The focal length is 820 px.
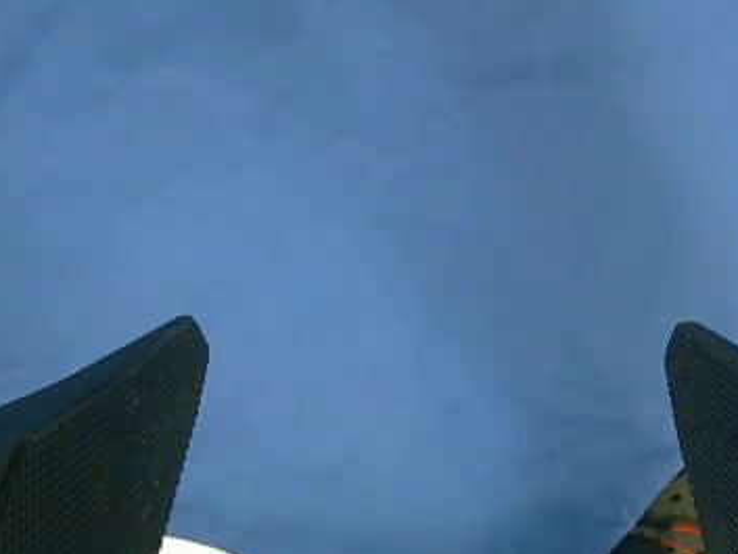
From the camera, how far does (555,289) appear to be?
0.355 meters

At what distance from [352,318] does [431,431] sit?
82mm

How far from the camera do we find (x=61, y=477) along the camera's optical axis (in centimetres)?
9.8

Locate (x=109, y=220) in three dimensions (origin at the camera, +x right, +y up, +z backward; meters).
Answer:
(-0.101, 0.023, -0.328)

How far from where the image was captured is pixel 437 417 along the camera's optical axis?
1.312 ft

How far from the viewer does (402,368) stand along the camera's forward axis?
1.248ft

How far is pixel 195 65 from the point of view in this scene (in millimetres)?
290

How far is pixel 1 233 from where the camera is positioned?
1.084ft

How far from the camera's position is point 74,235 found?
33.2 cm

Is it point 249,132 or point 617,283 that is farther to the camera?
point 617,283

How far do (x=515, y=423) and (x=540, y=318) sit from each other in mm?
66

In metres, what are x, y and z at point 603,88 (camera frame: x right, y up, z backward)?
(0.088, 0.071, -0.298)

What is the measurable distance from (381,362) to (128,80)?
166 millimetres

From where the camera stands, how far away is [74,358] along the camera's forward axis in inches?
14.61

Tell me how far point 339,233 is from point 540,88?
9.9cm

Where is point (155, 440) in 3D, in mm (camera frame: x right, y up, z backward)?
(-32, -25, -129)

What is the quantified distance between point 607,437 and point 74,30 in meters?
0.307

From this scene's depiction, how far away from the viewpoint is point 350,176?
0.319 meters

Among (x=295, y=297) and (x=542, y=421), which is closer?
(x=295, y=297)

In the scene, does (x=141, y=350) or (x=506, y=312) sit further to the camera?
(x=506, y=312)

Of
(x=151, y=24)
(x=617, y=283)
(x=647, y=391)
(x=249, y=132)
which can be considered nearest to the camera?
(x=151, y=24)

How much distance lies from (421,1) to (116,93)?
114mm

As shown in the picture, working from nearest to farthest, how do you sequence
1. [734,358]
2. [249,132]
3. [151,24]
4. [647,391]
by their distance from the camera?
1. [734,358]
2. [151,24]
3. [249,132]
4. [647,391]
